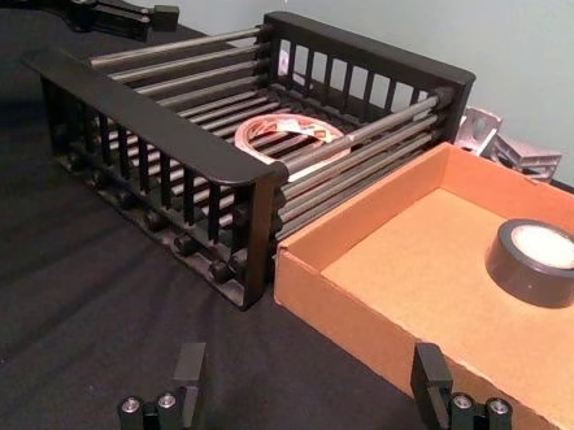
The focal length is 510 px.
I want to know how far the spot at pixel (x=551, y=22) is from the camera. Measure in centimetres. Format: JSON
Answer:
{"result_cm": 42.6}
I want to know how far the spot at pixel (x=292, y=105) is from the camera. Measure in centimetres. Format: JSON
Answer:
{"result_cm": 49.9}
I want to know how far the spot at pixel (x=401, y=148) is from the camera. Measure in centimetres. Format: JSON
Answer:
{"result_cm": 36.6}
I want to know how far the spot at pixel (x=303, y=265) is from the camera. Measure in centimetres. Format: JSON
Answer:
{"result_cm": 26.6}
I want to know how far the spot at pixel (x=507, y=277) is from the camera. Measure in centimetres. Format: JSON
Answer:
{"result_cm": 31.5}
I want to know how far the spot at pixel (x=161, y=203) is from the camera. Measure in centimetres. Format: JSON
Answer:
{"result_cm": 32.4}
